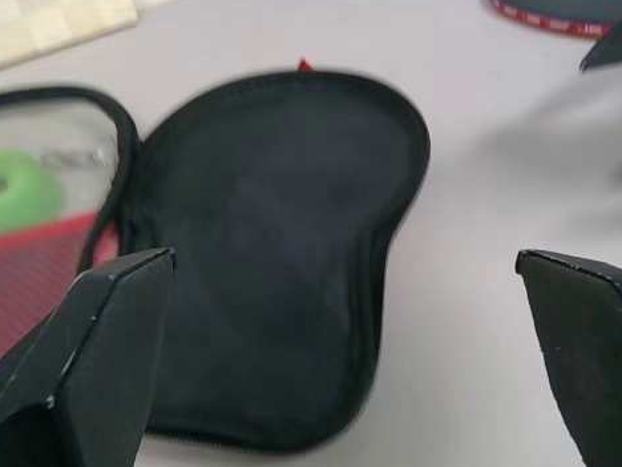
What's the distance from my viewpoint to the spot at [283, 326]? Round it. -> About 21 cm
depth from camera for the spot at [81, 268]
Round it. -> About 22 cm
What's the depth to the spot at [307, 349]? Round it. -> About 20 cm
